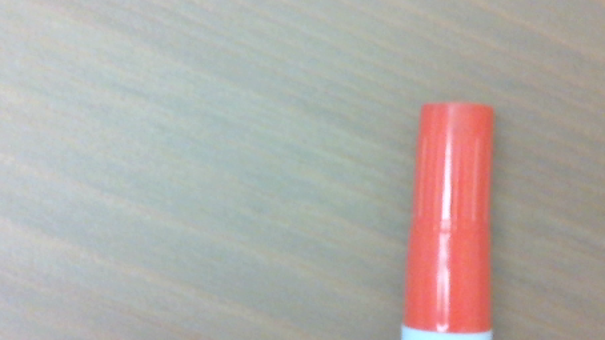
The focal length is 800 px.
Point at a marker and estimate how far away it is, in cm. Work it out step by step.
Location: (447, 332)
Endpoints: (406, 301), (490, 301)
Span in pixels = 490 - 406 = 84 px
Physical span ≈ 1.4 cm
Depth = focal length × physical span / span in pixels = 800 × 1.4 / 84 = 13.3 cm
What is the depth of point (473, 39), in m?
0.15
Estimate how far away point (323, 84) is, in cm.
15.1
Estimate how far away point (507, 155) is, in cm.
15.2
